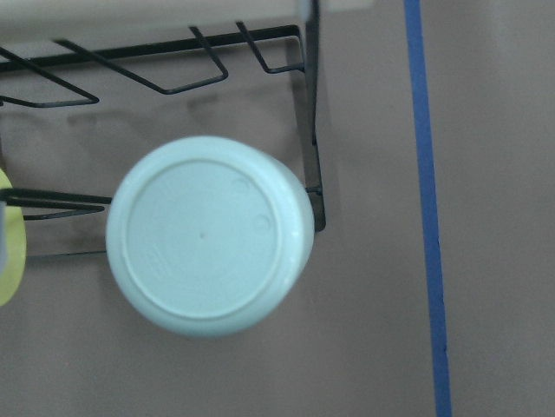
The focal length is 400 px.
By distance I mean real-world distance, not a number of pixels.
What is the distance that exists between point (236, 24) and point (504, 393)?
298 millimetres

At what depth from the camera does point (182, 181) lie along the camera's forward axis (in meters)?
0.114

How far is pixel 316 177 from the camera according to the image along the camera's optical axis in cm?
26.7

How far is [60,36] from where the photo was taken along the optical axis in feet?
0.334

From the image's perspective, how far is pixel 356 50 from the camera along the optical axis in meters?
0.268

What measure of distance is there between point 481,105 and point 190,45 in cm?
19.7

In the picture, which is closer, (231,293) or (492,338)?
(231,293)

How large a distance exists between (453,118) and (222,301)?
0.712 ft

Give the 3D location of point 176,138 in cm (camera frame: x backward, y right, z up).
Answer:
(-27.3, -6.9, 4.9)

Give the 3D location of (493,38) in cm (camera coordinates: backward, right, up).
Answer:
(-26.3, 14.2, 11.2)

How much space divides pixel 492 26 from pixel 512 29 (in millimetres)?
13

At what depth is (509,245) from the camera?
26.1cm

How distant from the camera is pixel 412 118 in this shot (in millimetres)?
265

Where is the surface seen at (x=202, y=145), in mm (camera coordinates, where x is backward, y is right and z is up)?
(-114, -21, 18)

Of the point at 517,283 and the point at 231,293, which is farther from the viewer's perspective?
the point at 517,283

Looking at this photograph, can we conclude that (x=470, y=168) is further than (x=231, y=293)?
Yes

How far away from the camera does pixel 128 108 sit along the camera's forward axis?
0.275 metres

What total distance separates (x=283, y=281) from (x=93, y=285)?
0.210m

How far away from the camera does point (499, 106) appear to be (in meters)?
0.262

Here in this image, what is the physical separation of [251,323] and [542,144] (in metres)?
0.243

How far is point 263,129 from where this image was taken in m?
0.269
